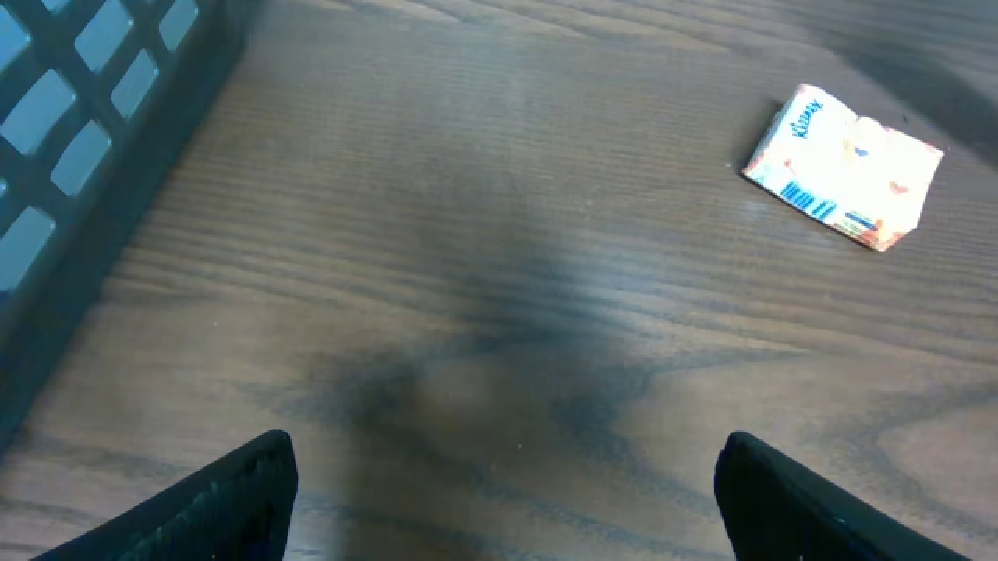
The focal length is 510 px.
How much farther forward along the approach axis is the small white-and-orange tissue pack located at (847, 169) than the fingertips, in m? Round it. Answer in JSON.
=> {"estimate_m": 0.15}
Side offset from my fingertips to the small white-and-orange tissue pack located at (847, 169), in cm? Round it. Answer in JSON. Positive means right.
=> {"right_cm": 15}
